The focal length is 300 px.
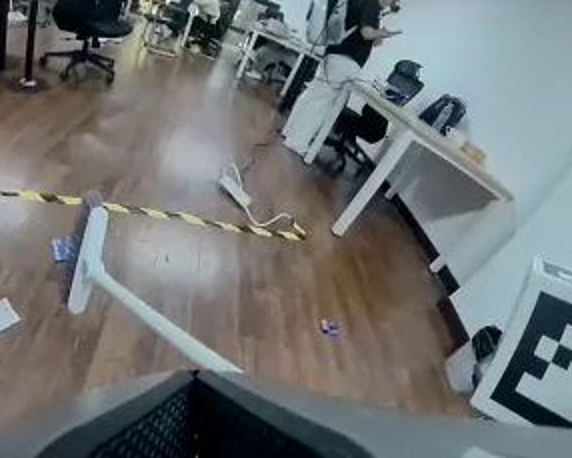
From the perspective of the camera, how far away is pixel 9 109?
3.804ft

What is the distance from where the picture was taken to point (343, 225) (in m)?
1.849

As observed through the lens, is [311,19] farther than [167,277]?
Yes

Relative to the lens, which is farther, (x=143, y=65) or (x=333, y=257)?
(x=143, y=65)

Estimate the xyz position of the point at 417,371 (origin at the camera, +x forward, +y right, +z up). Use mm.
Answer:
(1367, 634, -644)

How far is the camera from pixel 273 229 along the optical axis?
158.1cm

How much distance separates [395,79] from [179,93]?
2057 millimetres

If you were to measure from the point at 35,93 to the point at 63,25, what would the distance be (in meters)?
0.736

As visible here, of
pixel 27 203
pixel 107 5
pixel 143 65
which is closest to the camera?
pixel 27 203

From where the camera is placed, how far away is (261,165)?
210.3 centimetres

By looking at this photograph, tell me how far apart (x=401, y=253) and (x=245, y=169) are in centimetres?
123.7

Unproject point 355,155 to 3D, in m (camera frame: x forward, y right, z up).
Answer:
(3.052, 0.697, 0.723)

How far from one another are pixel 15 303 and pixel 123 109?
5.300 ft

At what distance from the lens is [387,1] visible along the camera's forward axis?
2063mm

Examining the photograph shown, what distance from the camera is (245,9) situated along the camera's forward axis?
5174mm

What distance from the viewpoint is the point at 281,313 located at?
117.8 centimetres

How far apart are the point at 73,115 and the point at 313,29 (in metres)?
1.859

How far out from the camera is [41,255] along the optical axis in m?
0.759

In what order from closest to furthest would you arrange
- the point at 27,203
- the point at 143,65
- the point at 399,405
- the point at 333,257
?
1. the point at 27,203
2. the point at 399,405
3. the point at 333,257
4. the point at 143,65

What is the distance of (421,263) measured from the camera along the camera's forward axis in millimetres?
2265

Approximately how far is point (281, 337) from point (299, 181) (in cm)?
135.7

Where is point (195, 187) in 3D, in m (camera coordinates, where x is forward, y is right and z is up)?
(1.502, -0.463, 0.222)
